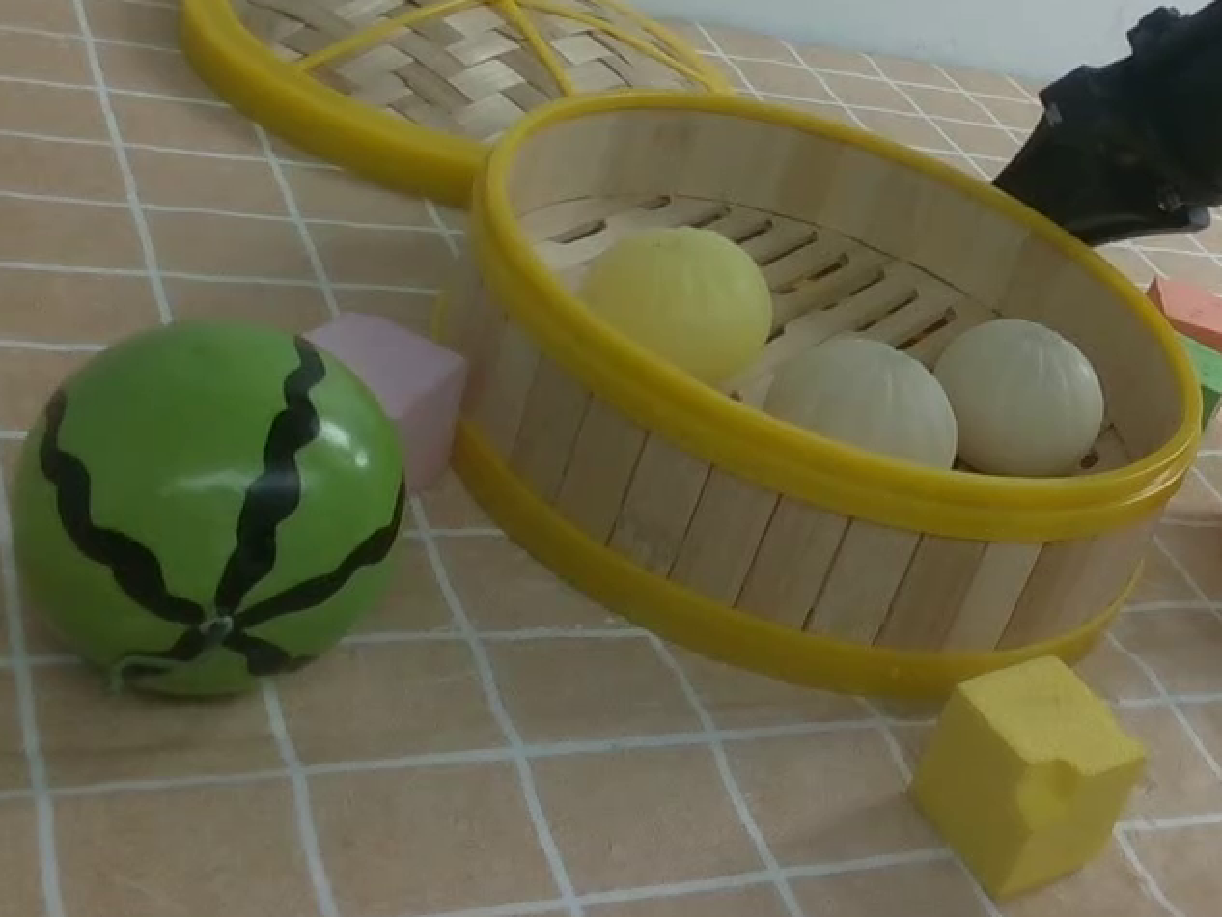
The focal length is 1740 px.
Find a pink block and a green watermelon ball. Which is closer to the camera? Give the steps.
Pink block: at (408, 365), depth ≈ 44.0 cm
Green watermelon ball: at (209, 468), depth ≈ 33.4 cm
Compare the depths: 33.4 < 44.0
Answer: green watermelon ball
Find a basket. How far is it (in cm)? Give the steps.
Pixel: (844, 568)
Endpoints: (463, 270), (1150, 532)
Apparent size = √((1150 − 463)² + (532 − 270)²) = 735 px
True size ≈ 19.6 cm
Depth = focal length × true size / apparent size = 1740 × 19.6 / 735 = 46.4 cm
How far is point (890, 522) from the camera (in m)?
0.420
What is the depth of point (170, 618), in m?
0.334
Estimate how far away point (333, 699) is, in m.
0.381
